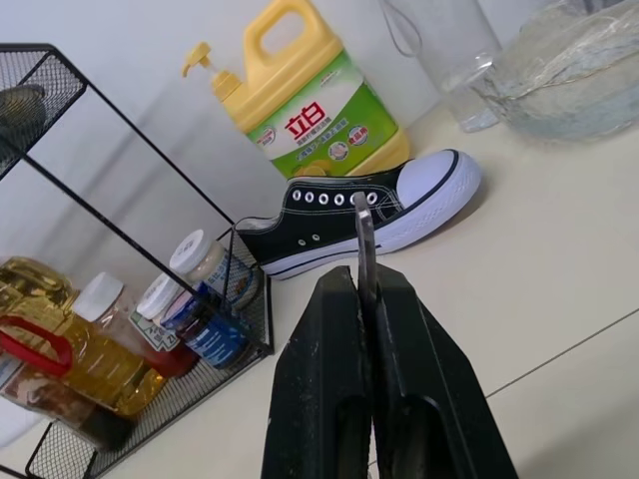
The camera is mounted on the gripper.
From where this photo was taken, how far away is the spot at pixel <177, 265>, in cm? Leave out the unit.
43.9
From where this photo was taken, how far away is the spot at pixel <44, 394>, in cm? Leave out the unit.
41.4
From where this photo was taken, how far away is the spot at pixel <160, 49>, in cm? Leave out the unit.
46.9
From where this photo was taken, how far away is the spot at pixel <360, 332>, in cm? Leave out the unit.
7.1
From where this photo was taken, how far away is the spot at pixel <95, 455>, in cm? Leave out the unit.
47.4
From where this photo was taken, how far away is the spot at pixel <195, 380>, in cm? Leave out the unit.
44.2
